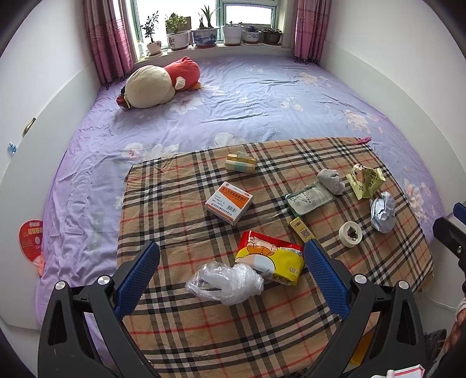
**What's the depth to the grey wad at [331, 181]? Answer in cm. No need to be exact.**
26 centimeters, roughly.

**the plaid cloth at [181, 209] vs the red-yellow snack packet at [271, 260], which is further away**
The farther one is the plaid cloth.

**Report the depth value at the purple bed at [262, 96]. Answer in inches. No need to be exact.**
It's roughly 37 inches from the lens.

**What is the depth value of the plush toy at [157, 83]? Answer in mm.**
It's 786 millimeters away.

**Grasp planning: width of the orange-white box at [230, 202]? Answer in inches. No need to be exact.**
Around 2 inches across.

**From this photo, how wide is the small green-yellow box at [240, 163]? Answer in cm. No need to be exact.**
Just about 3 centimeters.

